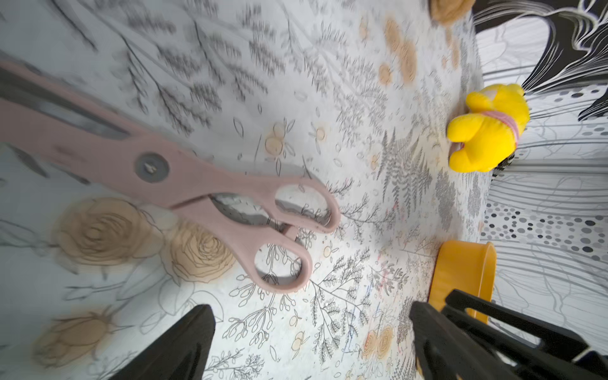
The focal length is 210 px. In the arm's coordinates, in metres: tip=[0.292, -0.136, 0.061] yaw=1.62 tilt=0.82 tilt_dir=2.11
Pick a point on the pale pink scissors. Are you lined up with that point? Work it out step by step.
Pale pink scissors: at (55, 124)
Spot straight below the gripper: (251, 271)
Offset right in the image ≈ -0.071 m
Offset up in the image ≈ 0.075 m
Image right, in the arm's axes = (cos(yaw), sin(yaw)) = (cos(1.62), sin(1.62)) = (-0.049, 0.999)
Image up, in the arm's axes = (-sin(yaw), cos(yaw)) = (-0.999, -0.049)
Move = offset right · image right + offset up · image up = -0.071 · (-0.049, 0.999) + 0.075 · (-0.999, -0.049) = (-0.071, -0.075) m
New position = tip + move = (0.292, -0.136) + (-0.071, -0.075) = (0.221, -0.211) m
Distance to move = √((-0.071)² + (-0.075)²) = 0.103 m
Lined up (within 0.02 m)? 0.103 ≥ 0.02, so no
